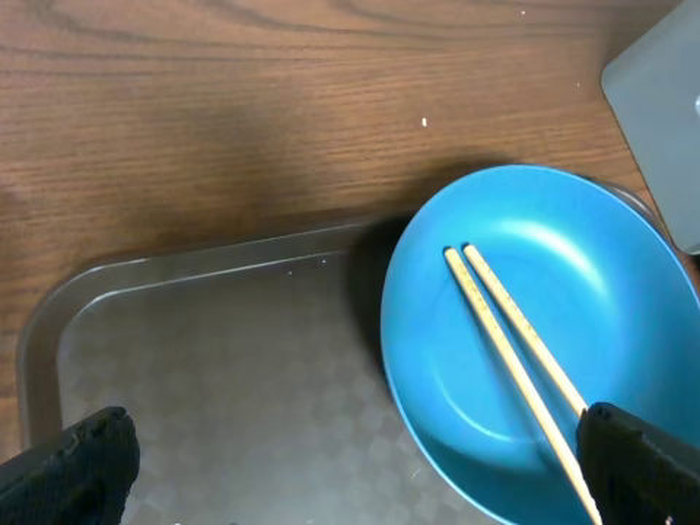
Can you tell if the point at (374, 403) is more than 41 centimeters away from the camera?
no

how far away is the point at (0, 206) from the camera in this shot
Use centimeters. No need to be exact.
26

please estimate depth for the point at (401, 28)
Use centimeters. No need to be exact.
37

Work out how far the point at (658, 196) is from the camera's viewpoint. Use centimeters. No need to be exact.
36

